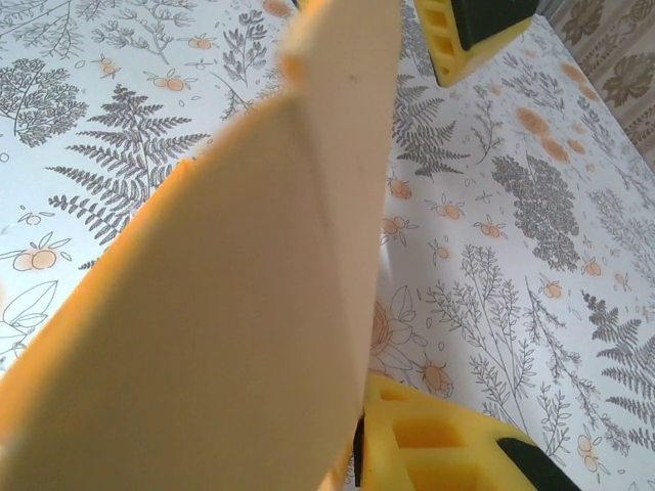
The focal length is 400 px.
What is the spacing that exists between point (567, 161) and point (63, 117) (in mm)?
436

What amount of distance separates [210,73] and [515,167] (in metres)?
0.28

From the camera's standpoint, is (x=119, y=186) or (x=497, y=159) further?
(x=497, y=159)

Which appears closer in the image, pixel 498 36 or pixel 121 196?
pixel 498 36

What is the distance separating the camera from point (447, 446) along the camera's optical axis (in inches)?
2.72

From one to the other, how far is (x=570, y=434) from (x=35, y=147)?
0.35 meters

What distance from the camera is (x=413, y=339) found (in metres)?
0.24

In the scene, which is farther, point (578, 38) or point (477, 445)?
point (578, 38)

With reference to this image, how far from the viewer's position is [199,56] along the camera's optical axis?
311 millimetres

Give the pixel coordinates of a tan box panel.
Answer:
(225, 286)

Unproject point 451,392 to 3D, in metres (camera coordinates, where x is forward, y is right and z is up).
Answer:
(0.227, 0.069, -0.084)

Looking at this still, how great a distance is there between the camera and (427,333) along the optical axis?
242 mm

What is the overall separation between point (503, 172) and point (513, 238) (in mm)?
75

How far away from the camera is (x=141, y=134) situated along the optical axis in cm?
25.4

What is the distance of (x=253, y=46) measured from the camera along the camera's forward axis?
33.9cm

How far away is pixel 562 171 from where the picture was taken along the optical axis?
1.276ft

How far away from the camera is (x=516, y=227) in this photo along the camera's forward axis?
32.1cm

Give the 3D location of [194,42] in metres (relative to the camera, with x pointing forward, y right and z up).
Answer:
(0.318, -0.109, 0.163)
